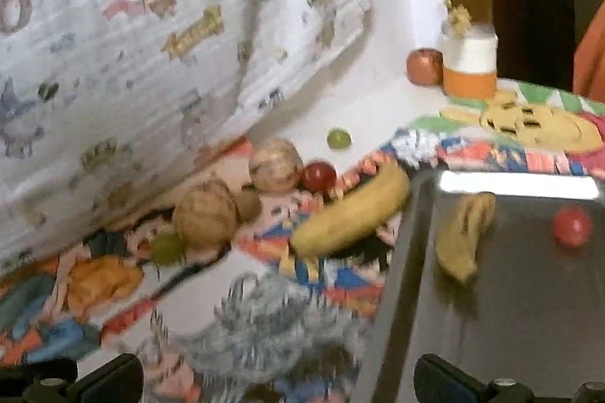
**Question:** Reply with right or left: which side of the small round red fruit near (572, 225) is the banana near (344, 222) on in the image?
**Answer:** left

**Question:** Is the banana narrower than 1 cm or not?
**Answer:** no

